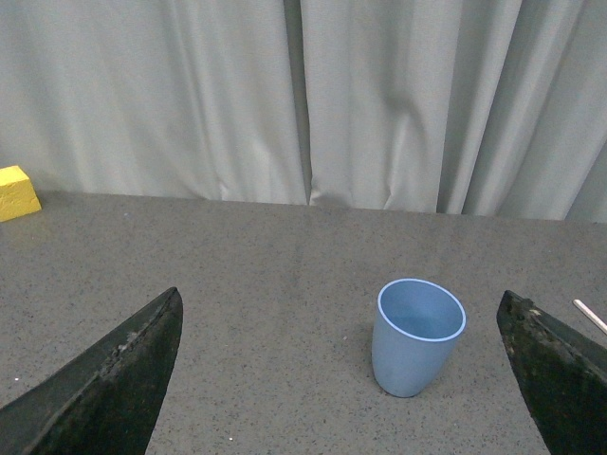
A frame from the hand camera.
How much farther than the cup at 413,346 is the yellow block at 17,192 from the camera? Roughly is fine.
29 cm
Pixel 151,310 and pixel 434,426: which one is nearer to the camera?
Pixel 151,310
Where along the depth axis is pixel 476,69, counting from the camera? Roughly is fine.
58 cm
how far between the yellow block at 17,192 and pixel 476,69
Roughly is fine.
75 cm
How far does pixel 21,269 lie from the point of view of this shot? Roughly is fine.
51 cm
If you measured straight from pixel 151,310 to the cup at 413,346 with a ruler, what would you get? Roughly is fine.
28 cm
